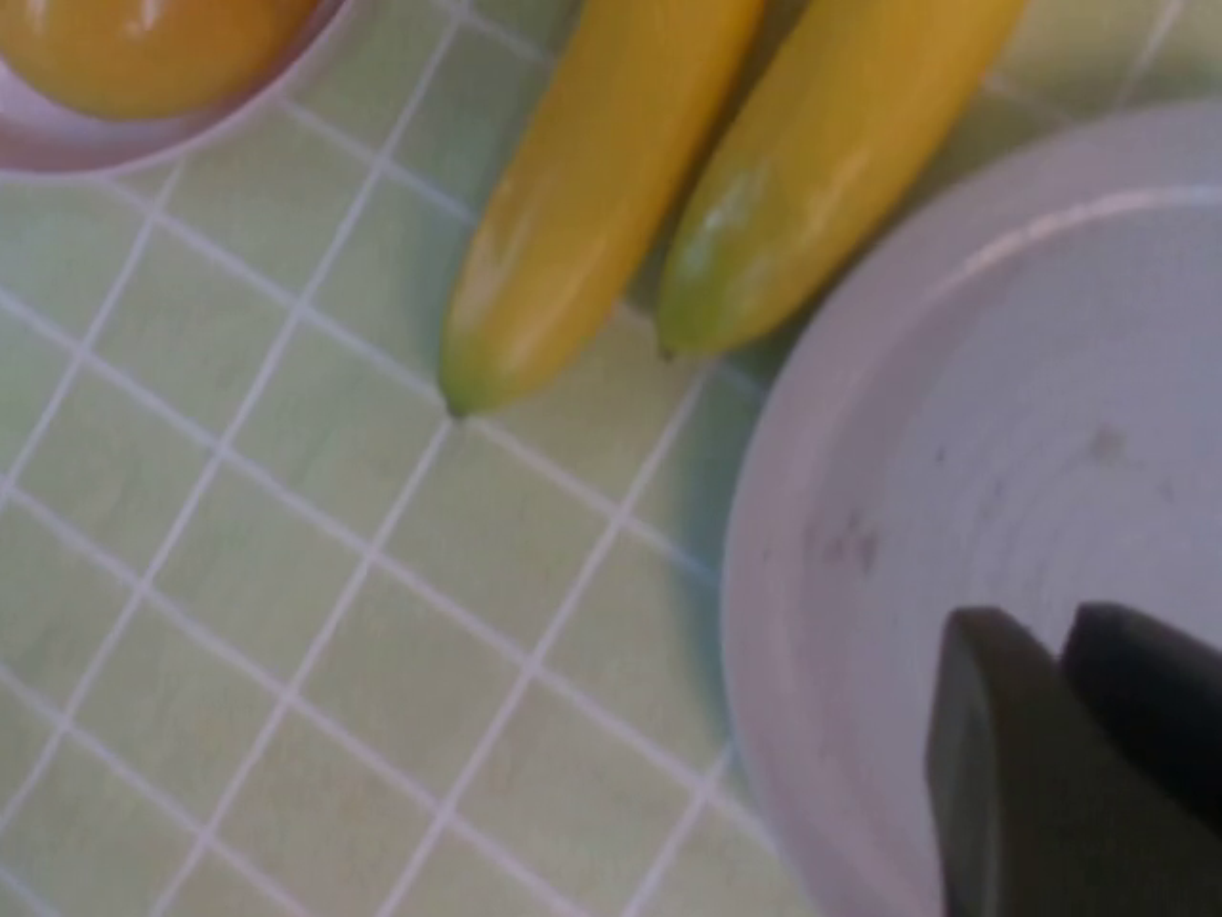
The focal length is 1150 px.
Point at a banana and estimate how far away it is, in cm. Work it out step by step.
Position in the image: (867, 85)
Opposite edges: (743, 110), (891, 205)
Size in the image = √((891 − 743)² + (205 − 110)²) = 176 px
Physical size ≈ 3.6 cm
Depth = focal length × physical size ÷ size in the image = 1150 × 3.6 ÷ 176 = 23.5 cm
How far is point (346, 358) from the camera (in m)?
0.299
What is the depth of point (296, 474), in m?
0.301
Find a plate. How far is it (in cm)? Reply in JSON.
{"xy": [990, 430], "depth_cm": 25.8}
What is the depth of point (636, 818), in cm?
27.6
